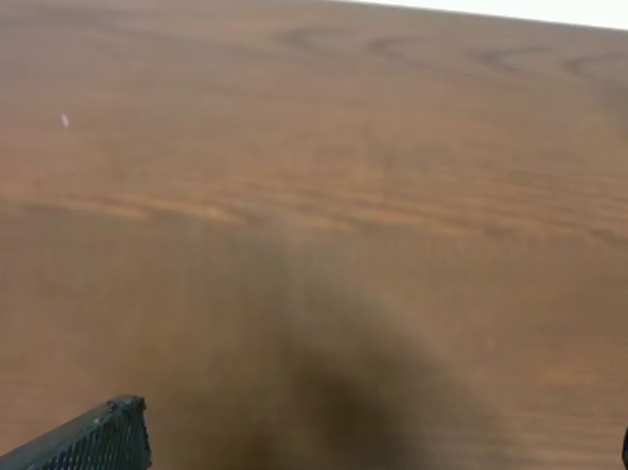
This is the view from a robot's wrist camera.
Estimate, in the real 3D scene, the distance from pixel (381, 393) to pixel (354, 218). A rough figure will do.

~13 centimeters

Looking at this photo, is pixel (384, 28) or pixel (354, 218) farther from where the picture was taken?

The more distant is pixel (384, 28).

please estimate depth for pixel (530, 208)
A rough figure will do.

Looks like 35 centimeters.

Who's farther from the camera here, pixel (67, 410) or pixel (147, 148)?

Pixel (147, 148) lies farther out.

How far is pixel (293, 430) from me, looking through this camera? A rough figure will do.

Estimated at 24 centimeters.

